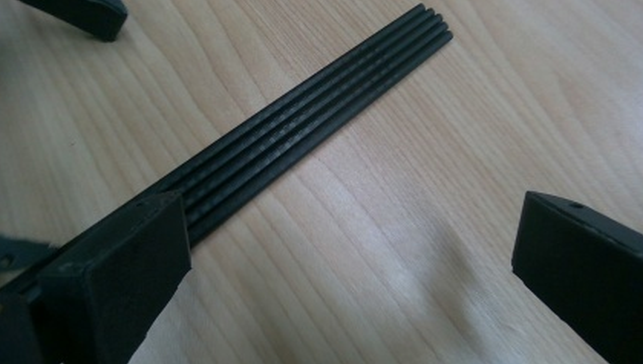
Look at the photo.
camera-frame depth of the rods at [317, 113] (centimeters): 13.0
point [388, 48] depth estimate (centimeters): 14.3
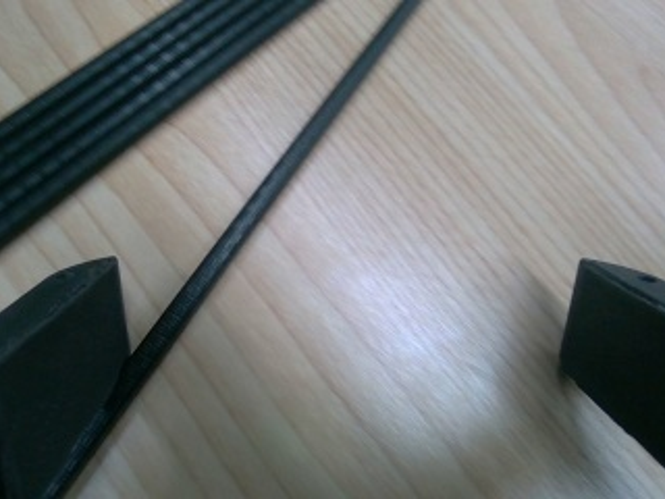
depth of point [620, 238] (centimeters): 10.8
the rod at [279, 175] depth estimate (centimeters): 10.7
